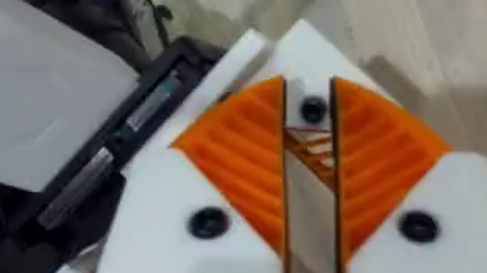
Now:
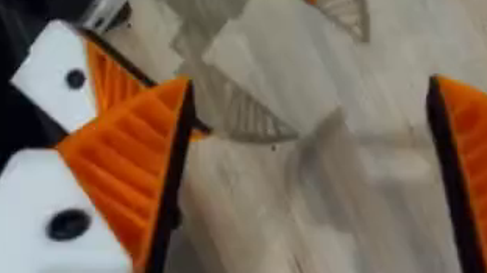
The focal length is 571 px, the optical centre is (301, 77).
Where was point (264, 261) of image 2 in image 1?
out of view
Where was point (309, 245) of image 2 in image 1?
out of view
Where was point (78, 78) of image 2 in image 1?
out of view
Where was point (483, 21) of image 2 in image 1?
out of view
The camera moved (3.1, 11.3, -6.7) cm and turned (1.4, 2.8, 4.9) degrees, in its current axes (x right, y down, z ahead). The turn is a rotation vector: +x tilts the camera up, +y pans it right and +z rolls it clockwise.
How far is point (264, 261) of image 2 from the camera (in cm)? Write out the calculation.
Match in image 1: out of view, so can't triangulate
Depth by eye ≈ 44.9 cm
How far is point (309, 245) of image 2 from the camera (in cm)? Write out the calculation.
Match in image 1: out of view, so can't triangulate
Depth by eye ≈ 44.1 cm
